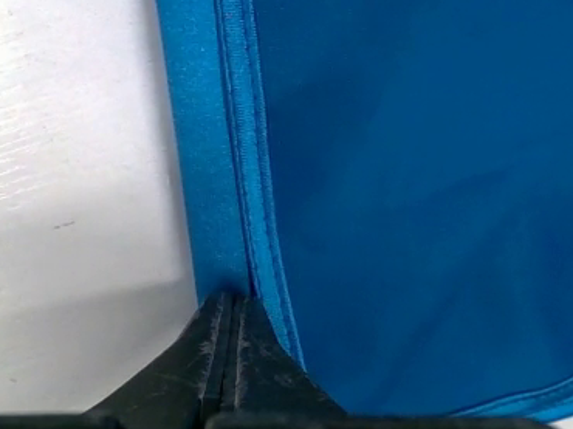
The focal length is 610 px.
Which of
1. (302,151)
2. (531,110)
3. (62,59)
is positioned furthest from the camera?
(531,110)

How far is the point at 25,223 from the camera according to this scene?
0.458ft

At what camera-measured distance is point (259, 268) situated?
0.514 feet

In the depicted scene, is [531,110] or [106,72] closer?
[106,72]

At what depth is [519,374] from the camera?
0.205m

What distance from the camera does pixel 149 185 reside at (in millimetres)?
147

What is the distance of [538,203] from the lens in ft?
0.615

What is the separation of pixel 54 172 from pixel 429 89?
9.8 cm

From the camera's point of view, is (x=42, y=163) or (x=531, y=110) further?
(x=531, y=110)

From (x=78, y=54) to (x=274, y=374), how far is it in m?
0.085

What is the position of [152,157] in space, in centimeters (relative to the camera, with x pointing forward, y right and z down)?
(14.5, -3.2, -1.4)

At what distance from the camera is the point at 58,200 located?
0.141m

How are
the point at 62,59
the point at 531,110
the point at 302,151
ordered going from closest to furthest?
the point at 62,59, the point at 302,151, the point at 531,110

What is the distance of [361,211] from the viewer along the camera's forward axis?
0.546ft

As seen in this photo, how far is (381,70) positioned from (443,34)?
0.064 feet

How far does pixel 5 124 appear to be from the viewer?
0.132m

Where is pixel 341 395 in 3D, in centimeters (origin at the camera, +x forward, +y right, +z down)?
(18.3, 1.7, 5.5)

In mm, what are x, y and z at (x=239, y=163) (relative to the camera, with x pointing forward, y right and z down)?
(148, -12, -12)

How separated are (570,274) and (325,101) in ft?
0.350

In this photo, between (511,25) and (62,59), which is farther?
(511,25)

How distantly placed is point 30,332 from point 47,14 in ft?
0.248

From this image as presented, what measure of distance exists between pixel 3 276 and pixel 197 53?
7.0 cm

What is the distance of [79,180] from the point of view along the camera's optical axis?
0.141 metres
